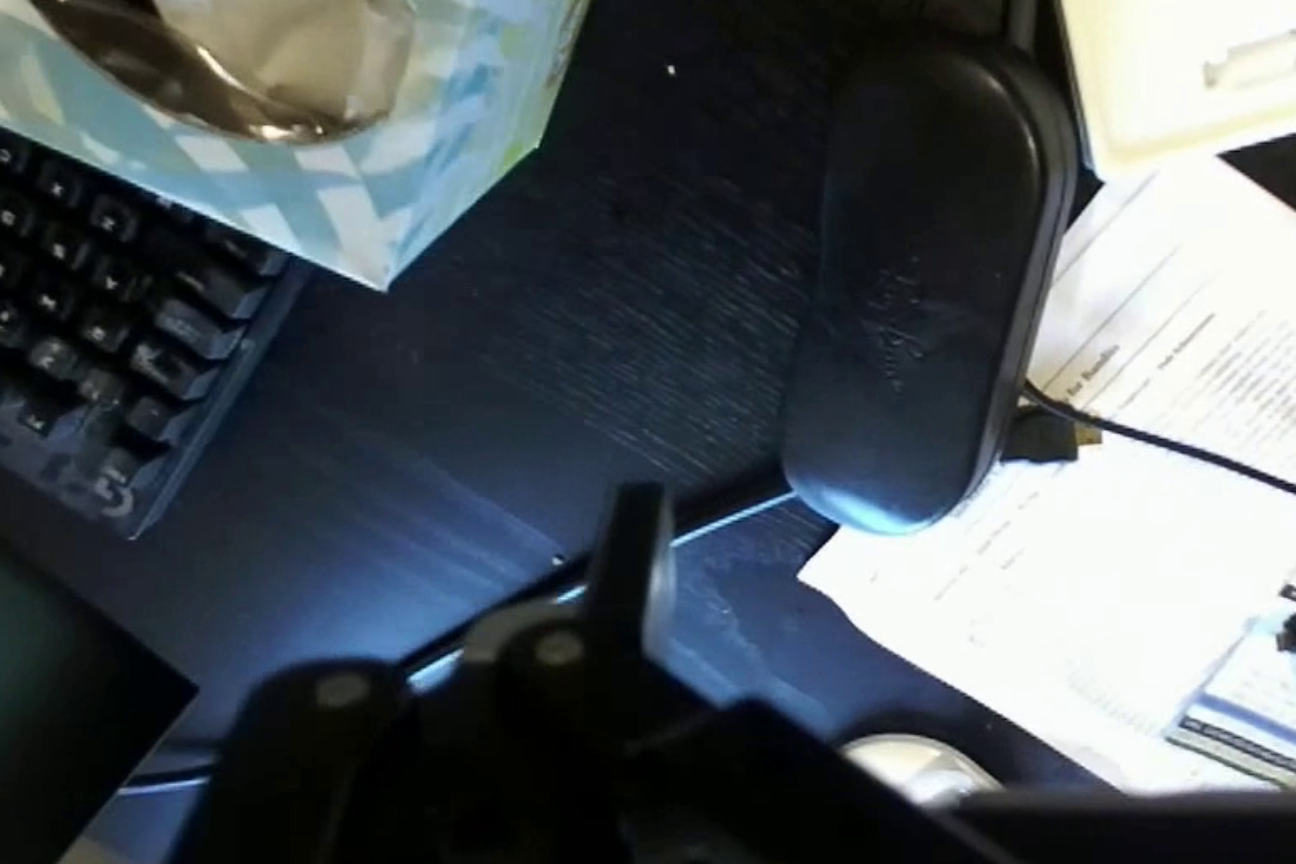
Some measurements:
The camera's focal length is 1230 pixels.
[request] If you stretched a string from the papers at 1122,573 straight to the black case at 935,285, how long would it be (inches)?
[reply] Estimated: 6.5 in.
